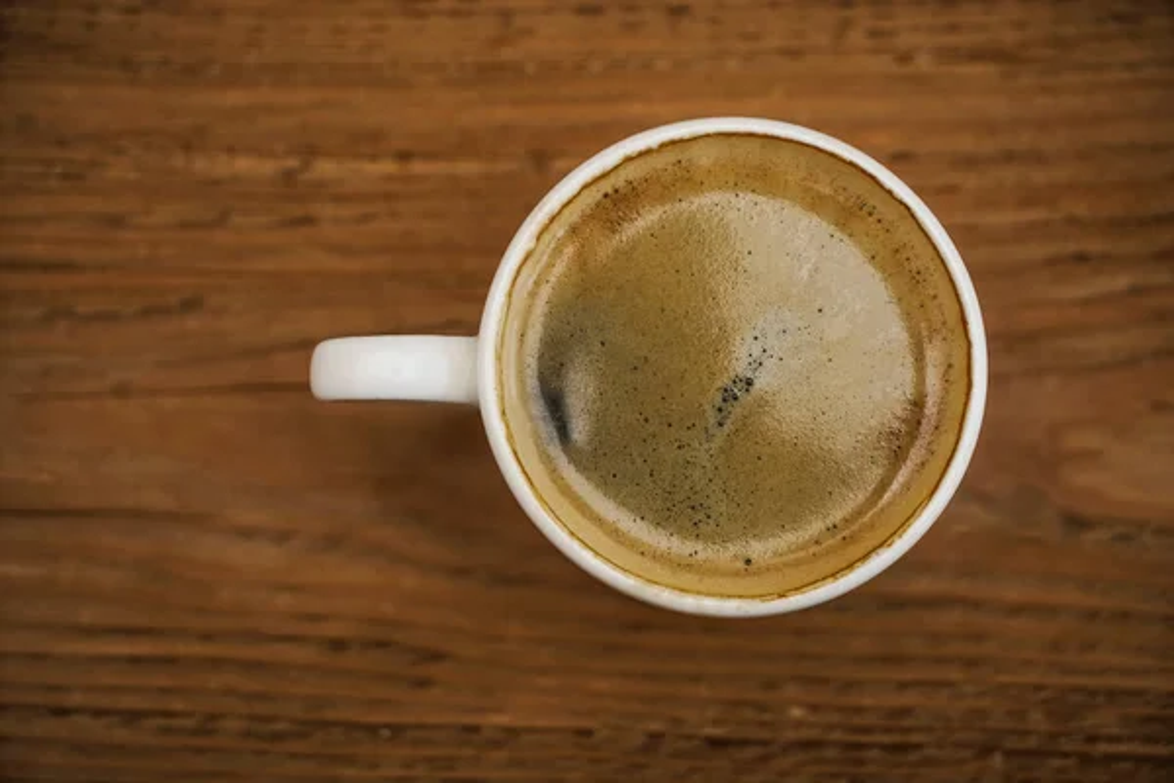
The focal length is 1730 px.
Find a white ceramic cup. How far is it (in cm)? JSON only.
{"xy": [480, 376], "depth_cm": 29.5}
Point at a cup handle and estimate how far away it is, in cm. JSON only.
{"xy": [396, 368], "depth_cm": 29.0}
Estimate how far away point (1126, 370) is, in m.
0.333
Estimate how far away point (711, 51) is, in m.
0.339
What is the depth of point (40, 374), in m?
0.341
